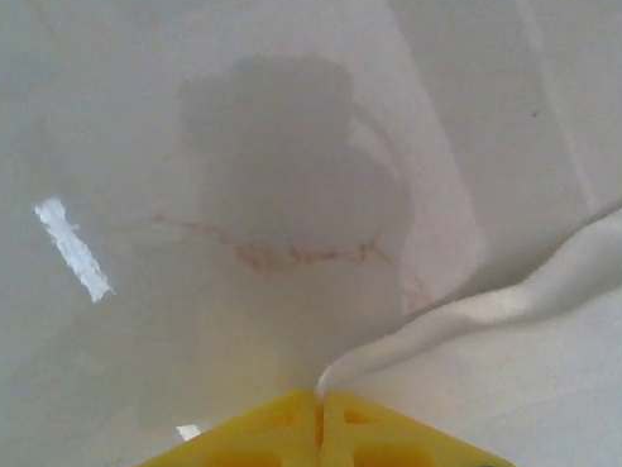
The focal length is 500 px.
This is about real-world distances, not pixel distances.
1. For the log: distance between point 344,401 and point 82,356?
4.9 cm
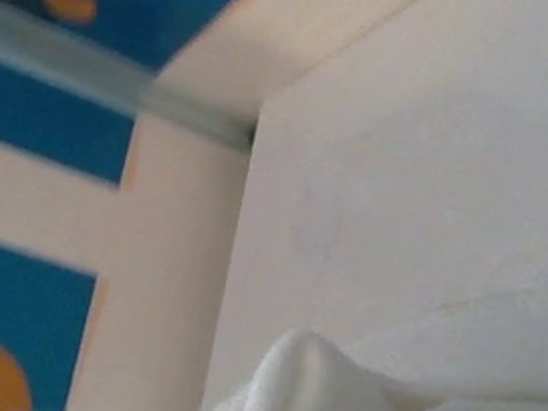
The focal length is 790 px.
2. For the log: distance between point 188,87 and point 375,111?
29.8 cm
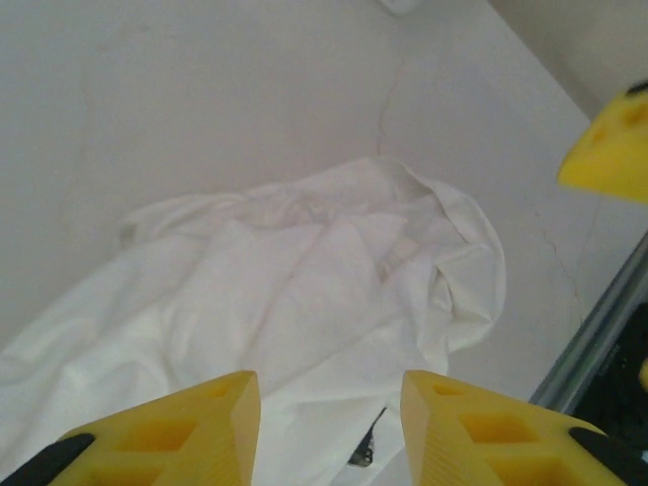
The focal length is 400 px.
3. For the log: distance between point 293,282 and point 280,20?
29.6 cm
